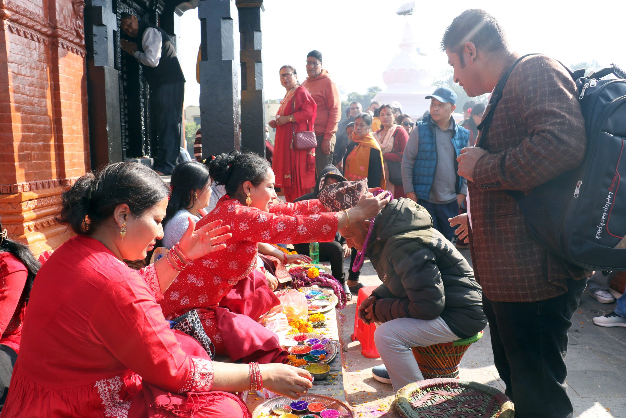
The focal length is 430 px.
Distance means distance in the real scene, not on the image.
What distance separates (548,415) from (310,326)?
5.14ft

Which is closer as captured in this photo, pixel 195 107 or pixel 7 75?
pixel 7 75

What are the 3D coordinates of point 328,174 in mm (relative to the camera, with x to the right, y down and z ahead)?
(160, -363, 4547)

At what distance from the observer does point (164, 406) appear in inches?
61.1

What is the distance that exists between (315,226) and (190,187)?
155cm

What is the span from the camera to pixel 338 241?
507 cm

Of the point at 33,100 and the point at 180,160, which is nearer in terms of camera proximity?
the point at 33,100

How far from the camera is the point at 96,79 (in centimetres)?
487

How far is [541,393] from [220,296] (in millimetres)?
1739

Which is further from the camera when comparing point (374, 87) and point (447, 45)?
point (374, 87)

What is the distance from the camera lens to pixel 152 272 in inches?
82.7

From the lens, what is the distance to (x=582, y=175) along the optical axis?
164cm

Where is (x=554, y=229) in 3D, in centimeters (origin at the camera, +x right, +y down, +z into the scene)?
(94, 8, 169)

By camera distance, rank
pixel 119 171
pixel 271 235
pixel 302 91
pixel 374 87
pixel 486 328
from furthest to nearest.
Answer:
1. pixel 374 87
2. pixel 302 91
3. pixel 486 328
4. pixel 271 235
5. pixel 119 171

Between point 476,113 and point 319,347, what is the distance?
20.4 feet

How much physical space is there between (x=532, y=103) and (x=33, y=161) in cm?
413

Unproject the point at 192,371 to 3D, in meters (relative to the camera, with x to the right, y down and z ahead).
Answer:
(-0.44, 0.59, 1.58)

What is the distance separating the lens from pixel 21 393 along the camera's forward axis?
4.91 ft

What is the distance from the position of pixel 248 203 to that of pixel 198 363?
4.25ft

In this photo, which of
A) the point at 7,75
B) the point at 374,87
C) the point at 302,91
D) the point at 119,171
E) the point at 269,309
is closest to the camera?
the point at 119,171

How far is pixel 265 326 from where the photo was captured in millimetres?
2926

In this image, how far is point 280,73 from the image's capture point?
19.9 feet

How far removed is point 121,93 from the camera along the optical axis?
6.98 meters
